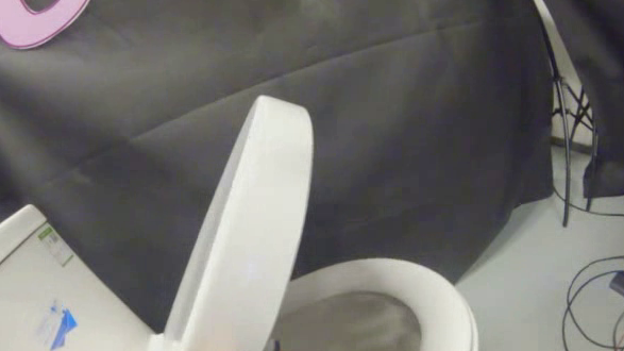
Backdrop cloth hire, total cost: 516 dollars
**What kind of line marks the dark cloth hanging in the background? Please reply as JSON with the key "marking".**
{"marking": "a long crease"}

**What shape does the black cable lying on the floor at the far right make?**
It curves around in loose loops.

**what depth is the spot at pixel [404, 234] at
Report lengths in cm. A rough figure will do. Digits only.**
77

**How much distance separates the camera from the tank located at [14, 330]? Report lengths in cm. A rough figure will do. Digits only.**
23

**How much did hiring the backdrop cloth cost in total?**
Hiring the backdrop cloth cost 516 dollars in total.

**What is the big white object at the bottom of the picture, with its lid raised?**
It is a toilet.

